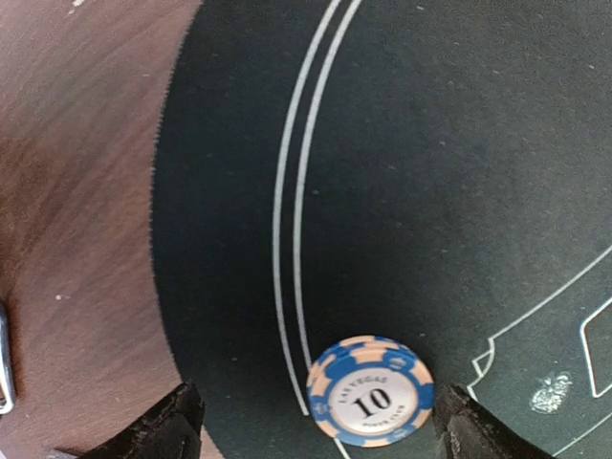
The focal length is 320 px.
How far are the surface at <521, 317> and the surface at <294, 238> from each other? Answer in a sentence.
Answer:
The distance separating the surface at <521, 317> and the surface at <294, 238> is roughly 3.2 inches.
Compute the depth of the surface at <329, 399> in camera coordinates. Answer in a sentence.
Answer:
The z-distance from the camera to the surface at <329, 399> is 3.6 inches.
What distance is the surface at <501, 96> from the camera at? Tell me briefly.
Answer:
The depth of the surface at <501, 96> is 3.3 inches.
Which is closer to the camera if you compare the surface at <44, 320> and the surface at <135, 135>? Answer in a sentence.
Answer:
Between the surface at <135, 135> and the surface at <44, 320>, the nearer to the camera turns out to be the surface at <135, 135>.
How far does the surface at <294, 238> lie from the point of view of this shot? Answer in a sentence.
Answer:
From the viewpoint of this photo, the surface at <294, 238> is 3.8 inches away.
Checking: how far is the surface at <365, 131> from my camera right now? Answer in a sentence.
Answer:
In this image, the depth of the surface at <365, 131> is roughly 3.6 inches.
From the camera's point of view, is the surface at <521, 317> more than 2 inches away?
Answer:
yes
